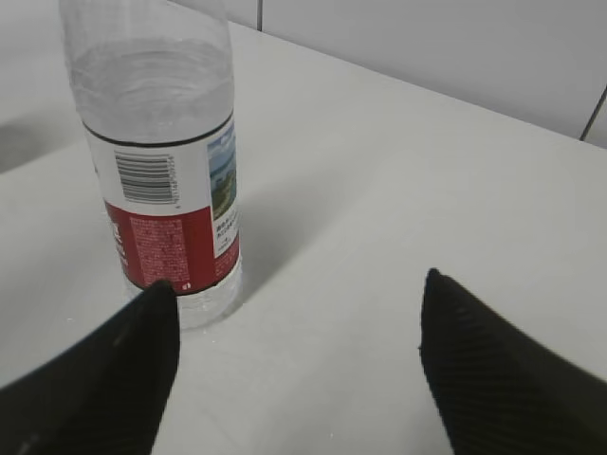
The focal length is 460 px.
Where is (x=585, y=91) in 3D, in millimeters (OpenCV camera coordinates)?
(260, -111, 437)

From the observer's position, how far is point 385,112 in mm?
473

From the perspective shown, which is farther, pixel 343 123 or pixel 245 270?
pixel 343 123

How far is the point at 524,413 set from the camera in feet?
0.238

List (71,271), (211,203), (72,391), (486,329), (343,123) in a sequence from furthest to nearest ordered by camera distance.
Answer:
(343,123), (71,271), (211,203), (486,329), (72,391)

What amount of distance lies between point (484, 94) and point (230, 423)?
41.7cm

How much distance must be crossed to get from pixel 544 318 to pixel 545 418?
24.4 cm

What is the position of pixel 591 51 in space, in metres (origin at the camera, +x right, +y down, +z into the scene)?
(0.255, -0.142, 0.418)

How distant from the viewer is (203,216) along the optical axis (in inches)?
8.22

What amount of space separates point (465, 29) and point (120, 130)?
40.5 cm

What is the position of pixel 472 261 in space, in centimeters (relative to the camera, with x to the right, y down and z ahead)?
(11.3, 3.4, 31.6)

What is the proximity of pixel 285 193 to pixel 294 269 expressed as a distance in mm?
80

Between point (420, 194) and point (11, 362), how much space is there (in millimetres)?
289

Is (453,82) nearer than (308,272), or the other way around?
(308,272)

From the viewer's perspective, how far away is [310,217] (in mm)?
341

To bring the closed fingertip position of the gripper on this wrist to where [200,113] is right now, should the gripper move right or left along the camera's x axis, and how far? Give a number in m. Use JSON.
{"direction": "left", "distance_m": 0.040}

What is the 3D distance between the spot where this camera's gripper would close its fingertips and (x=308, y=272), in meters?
0.178

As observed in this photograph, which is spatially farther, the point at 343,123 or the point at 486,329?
the point at 343,123

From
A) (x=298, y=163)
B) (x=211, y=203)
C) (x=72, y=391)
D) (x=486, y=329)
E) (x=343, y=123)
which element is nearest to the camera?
(x=72, y=391)

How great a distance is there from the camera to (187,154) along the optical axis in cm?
18.7

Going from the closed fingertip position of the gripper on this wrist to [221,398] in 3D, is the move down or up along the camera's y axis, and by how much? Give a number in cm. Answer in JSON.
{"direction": "down", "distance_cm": 6.7}

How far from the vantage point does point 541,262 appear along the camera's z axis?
31.9 centimetres

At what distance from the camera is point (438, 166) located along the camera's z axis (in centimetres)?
40.3

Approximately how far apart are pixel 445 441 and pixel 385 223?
0.513ft

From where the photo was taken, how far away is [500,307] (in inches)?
11.25

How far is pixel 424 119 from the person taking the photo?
1.527 feet

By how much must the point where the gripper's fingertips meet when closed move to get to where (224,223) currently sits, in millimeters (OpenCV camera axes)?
(-38, -19, 102)
